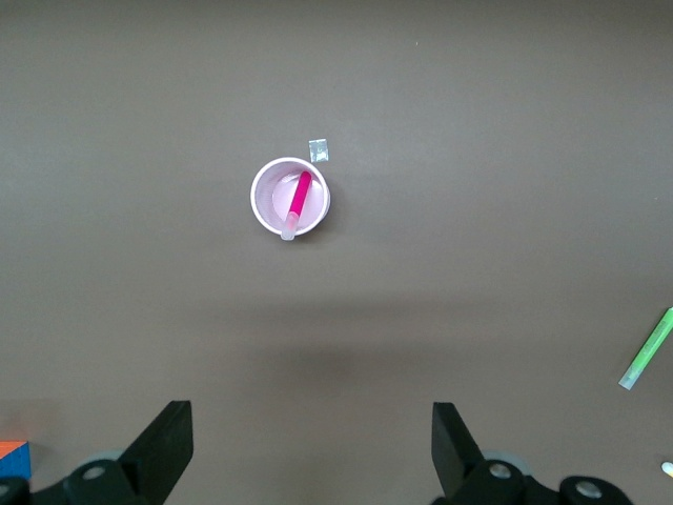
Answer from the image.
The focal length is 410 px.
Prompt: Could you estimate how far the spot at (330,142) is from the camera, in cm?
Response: 55.5 cm

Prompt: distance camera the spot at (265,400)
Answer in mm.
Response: 597 mm

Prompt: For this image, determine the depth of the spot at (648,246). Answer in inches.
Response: 21.8 in

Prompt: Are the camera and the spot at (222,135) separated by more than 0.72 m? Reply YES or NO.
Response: NO

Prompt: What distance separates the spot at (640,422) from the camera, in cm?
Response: 57.9 cm

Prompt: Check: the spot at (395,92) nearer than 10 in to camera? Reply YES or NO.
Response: NO

